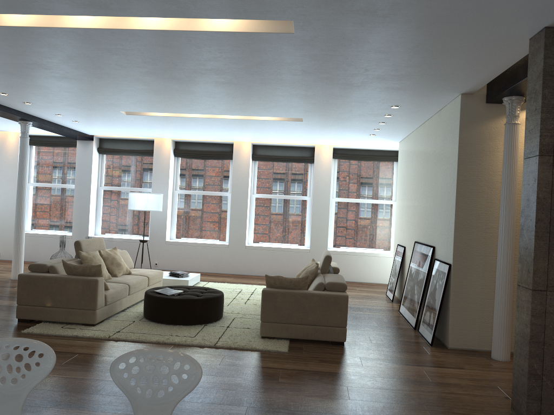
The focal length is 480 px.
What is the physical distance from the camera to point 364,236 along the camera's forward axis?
10972 mm

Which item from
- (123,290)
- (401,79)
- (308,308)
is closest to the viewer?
(401,79)

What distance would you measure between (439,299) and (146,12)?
4.45 meters

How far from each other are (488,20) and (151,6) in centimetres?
250

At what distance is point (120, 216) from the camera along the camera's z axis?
449 inches

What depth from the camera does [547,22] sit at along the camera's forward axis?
352 centimetres

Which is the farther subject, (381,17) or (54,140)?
(54,140)

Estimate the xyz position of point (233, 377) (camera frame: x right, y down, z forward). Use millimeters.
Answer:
(-384, 1525, 4287)

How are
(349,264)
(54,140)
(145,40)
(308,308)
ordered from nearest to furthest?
(145,40)
(308,308)
(349,264)
(54,140)

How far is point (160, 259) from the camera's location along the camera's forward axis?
10977 millimetres

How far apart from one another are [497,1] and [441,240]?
11.4ft

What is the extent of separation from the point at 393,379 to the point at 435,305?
168cm

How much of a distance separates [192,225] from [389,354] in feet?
22.7

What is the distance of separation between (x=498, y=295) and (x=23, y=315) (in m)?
5.51

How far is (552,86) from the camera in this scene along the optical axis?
3.58 meters

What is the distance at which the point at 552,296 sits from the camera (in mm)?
3565

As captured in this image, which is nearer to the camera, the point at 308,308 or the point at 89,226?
the point at 308,308

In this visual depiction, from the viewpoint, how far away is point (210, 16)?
147 inches

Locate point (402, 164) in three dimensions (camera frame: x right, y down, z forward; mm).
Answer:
(2394, -833, 9172)

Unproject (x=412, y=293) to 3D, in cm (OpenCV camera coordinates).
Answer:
(198, 125, 702)

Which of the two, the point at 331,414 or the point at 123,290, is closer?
the point at 331,414

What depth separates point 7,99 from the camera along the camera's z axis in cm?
733

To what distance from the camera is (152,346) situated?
16.8ft
